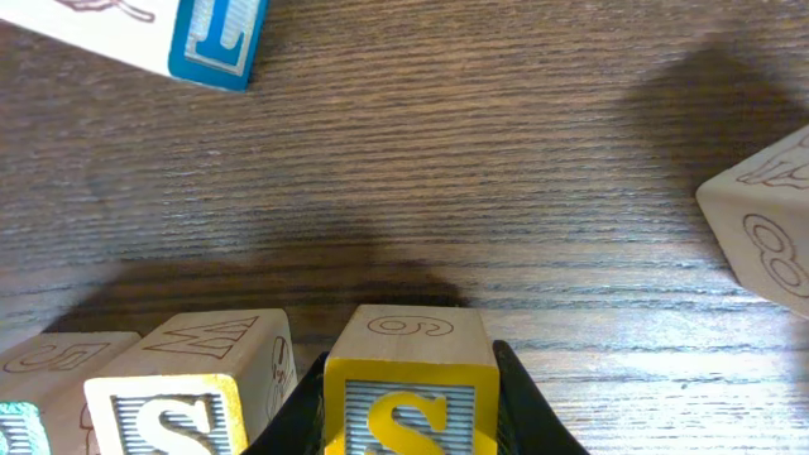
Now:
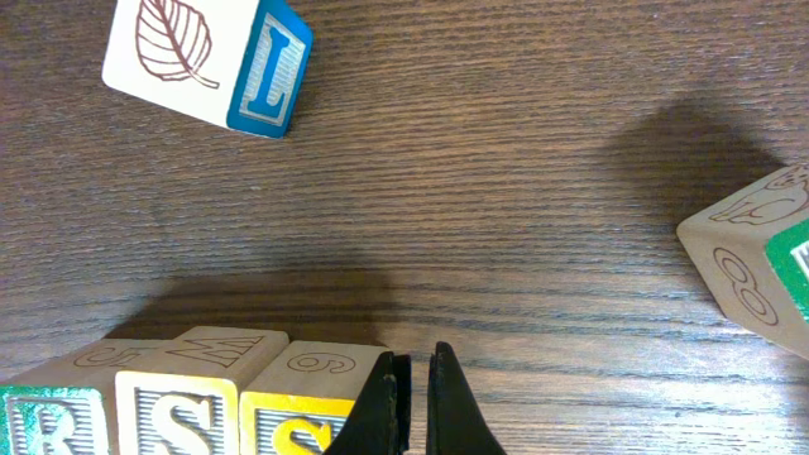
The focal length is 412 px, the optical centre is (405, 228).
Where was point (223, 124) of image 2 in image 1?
[165, 71]
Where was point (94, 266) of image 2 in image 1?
[20, 249]
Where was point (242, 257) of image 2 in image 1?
[203, 234]
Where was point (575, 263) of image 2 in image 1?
[585, 232]
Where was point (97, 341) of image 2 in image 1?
[34, 338]
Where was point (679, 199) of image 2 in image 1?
[701, 158]
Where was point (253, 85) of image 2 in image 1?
[201, 20]
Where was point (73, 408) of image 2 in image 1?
[5, 426]
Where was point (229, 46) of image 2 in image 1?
out of view
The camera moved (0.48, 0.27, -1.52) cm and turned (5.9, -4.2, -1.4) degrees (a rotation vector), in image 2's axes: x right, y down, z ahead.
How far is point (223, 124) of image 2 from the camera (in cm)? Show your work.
Match in image 1: (165, 71)
Lens distortion: small
Corrected for the turn = (165, 71) rotated by (-5.9, 4.2, 1.4) degrees = (214, 118)
Shift in x = 214 - 223 = -9 px, too small to triangulate
Depth ≈ 8.6 cm
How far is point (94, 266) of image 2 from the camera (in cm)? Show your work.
Match in image 1: (20, 249)
Lens distortion: small
Corrected for the turn = (20, 249) rotated by (-5.9, 4.2, 1.4) degrees = (69, 281)
Shift in x = 69 - 94 = -25 px
Pixels from centre = 69 - 405 = -336 px
Depth = (focal length · move right - pixels from centre · move ahead) / shift = (412 · 0.48 - (-336) · (-1.52)) / (-25) = (197.76 - 510.72) / (-25) = -312.96 / (-25) = 12.5 cm
